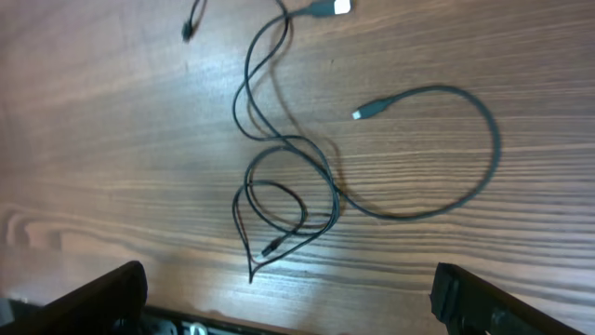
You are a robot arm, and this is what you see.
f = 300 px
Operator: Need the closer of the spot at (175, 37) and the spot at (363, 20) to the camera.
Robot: spot at (363, 20)
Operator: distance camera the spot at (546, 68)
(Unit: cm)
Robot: 23.6
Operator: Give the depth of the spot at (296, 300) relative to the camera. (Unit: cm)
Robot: 38.0
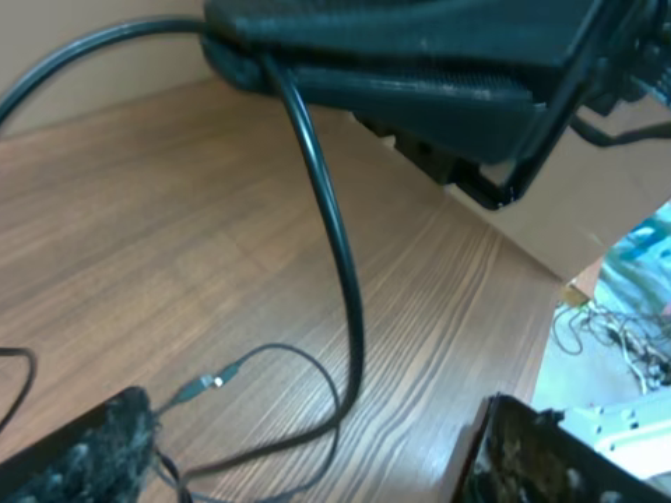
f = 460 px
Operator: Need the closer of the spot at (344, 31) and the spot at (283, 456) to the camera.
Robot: spot at (344, 31)
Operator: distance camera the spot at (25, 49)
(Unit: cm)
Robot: 54.1
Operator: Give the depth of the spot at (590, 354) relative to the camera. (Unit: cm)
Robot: 219.1
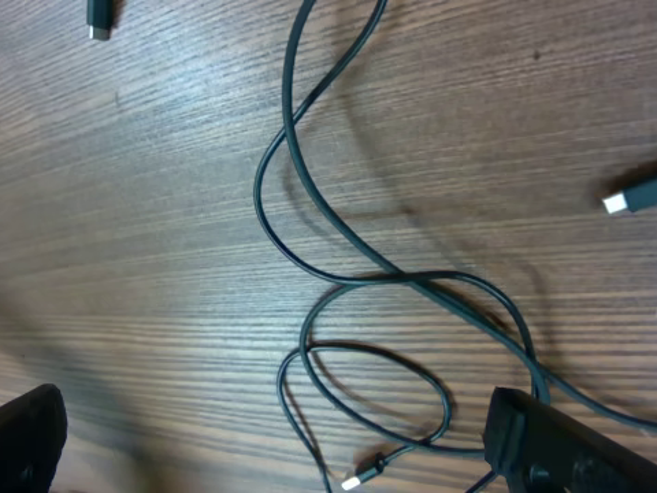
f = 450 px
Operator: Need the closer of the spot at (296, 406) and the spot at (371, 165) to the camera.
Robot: spot at (371, 165)
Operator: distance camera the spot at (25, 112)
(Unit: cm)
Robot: 24.4
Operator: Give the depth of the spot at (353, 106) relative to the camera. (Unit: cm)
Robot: 19.0
